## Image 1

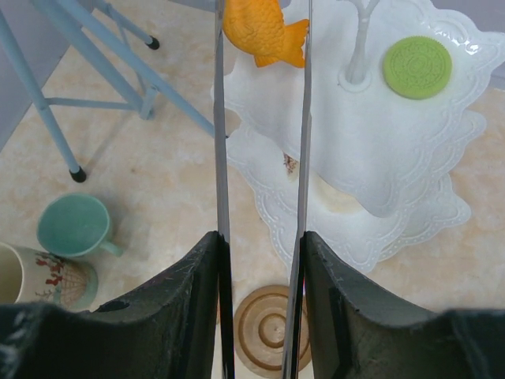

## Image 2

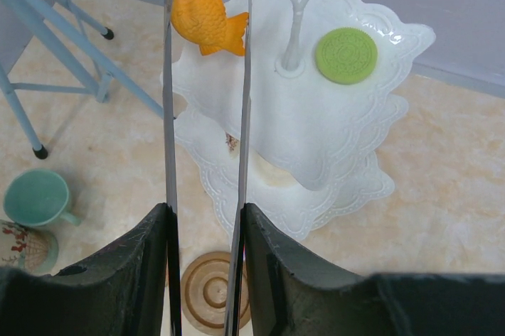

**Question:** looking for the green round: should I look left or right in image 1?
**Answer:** Right

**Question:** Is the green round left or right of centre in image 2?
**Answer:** Right

